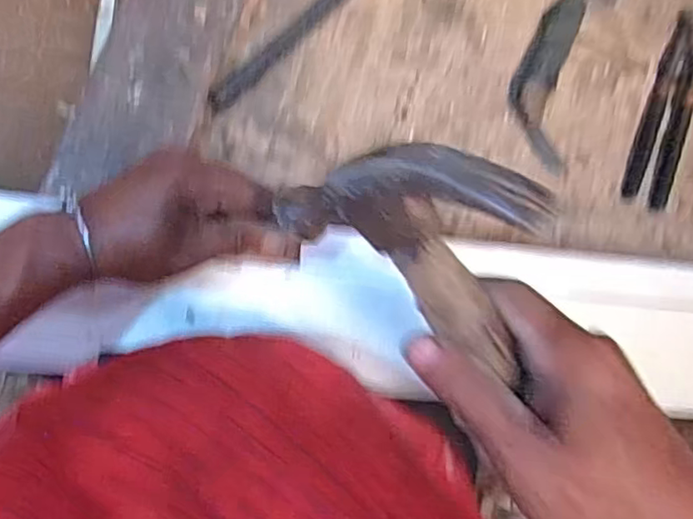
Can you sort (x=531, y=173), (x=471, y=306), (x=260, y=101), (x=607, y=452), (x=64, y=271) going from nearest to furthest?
(x=607, y=452), (x=471, y=306), (x=64, y=271), (x=260, y=101), (x=531, y=173)

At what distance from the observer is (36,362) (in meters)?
0.423

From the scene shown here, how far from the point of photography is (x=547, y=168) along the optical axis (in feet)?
2.187

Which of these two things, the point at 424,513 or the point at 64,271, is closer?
the point at 424,513

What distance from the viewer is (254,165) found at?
581mm

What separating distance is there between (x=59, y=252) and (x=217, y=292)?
0.164 meters

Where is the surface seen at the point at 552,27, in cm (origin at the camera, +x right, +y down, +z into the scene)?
(19.4, -23.1, 66.0)

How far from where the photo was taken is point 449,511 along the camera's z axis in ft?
0.893

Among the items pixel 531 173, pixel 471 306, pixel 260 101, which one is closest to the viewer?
pixel 471 306

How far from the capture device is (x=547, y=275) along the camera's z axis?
1.931 feet

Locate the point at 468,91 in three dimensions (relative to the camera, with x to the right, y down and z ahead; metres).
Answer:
(0.114, -0.169, 0.652)

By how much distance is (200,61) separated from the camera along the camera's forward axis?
0.533 meters

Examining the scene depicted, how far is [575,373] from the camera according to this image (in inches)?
10.84

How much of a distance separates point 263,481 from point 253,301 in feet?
0.768

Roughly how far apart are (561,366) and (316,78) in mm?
405

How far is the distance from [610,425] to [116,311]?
1.080 feet

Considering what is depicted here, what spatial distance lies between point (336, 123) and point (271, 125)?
63 millimetres

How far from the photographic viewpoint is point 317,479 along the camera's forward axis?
0.265m

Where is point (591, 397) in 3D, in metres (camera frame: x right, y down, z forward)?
(0.092, 0.054, 0.270)

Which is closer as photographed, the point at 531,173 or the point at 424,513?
the point at 424,513

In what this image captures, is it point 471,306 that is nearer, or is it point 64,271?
point 471,306

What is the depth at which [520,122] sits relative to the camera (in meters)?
0.658

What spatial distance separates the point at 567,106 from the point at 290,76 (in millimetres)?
290
